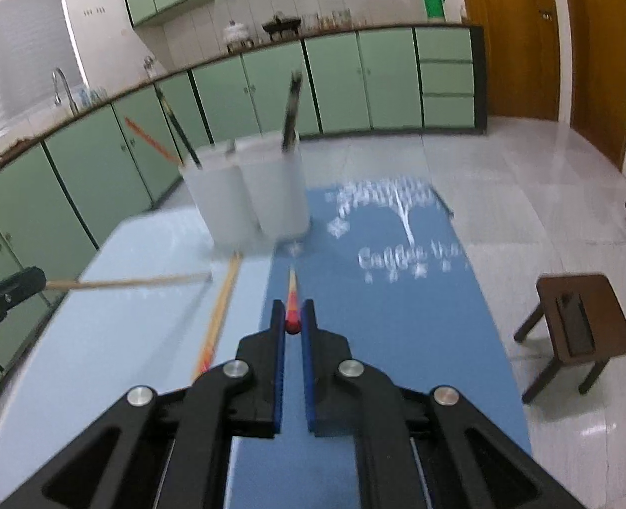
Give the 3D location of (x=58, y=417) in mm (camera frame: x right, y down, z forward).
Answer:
(-280, 193, 217)

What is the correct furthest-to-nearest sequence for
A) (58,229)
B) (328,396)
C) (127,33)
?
(127,33) → (58,229) → (328,396)

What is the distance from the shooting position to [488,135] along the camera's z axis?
1775mm

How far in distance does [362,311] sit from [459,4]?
101.15 inches

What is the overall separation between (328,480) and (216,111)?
8.078 feet

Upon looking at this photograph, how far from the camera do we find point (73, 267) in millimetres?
1223

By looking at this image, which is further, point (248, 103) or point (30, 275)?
point (248, 103)

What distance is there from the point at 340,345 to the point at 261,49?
2.197 metres

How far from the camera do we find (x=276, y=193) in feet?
1.175

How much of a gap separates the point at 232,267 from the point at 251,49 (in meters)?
2.010

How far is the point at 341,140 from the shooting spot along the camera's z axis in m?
2.038

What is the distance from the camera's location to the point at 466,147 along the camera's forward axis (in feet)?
5.492

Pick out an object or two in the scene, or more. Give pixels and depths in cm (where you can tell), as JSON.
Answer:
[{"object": "blue table mat", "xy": [416, 333], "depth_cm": 26.0}, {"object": "red-ended chopstick", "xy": [292, 316], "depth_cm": 12.0}, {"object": "stool", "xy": [576, 323]}]

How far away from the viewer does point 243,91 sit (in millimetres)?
1983

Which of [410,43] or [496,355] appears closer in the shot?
[496,355]

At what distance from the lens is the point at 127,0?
1566 mm

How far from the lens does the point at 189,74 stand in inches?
76.10

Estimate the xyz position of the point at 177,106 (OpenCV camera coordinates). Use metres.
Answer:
(-0.972, -1.066, 1.876)
